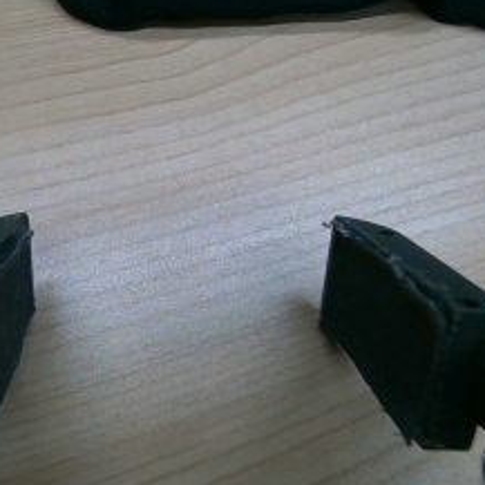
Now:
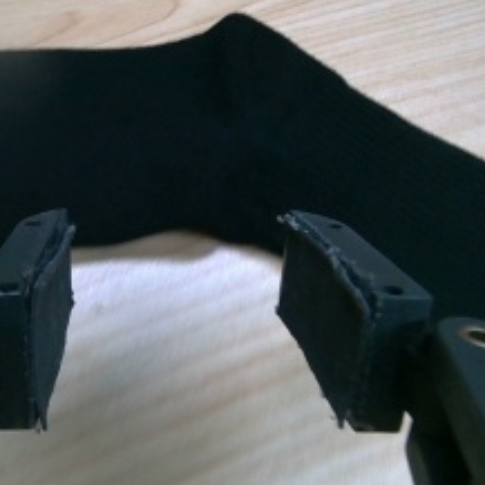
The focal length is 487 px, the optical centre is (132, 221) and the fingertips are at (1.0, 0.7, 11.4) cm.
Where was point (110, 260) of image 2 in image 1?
[335, 31]
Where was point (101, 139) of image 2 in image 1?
out of view
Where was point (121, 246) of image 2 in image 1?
[344, 22]
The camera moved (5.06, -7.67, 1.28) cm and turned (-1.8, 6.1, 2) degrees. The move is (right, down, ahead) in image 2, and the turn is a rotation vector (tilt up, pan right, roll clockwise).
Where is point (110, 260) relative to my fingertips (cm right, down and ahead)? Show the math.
Match in image 1: (335, 31)
Lens distortion: small
Corrected for the turn = (335, 31) rotated by (1.8, -6.1, -2) degrees = (272, 15)
Shift in y = 15 - 260 = -245 px
Pixels from centre = 15 - 221 = -206 px
Depth = (focal length * move down - pixels from centre * move ahead) / shift = (487 * (-7.67) - (-206) * 1.28) / (-245) = (-3735.29 - (-263.68)) / (-245) = -3471.61 / (-245) = 14.2 cm
Right of the camera = (x - centre x) * depth / focal length = (110 - 132) * 14.2 / 487 = -0.6 cm
Down from the camera = (y - centre y) * depth / focal length = (260 - 221) * 14.2 / 487 = 1.1 cm
From the fingertips = (right, down, depth) - fingertips = (-0.6, 1.1, 14.2) - (1.0, 0.7, 11.4) = (-1.6, 0.4, 2.8) cm
Would closing now pinch that exact spot? no
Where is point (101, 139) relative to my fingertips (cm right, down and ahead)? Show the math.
Match in image 1: out of view, so can't triangulate
Depth by eye ≈ 15.6 cm
Right of the camera = (x - centre x) * depth / focal length = (101 - 132) * 15.6 / 487 = -1.0 cm
Down from the camera = (y - centre y) * depth / focal length = (139 - 221) * 15.6 / 487 = -2.6 cm
From the fingertips = (right, down, depth) - fingertips = (-1.0, -2.6, 15.6) - (1.0, 0.7, 11.4) = (-2.0, -3.3, 4.2) cm
Would closing now pinch that exact spot? no
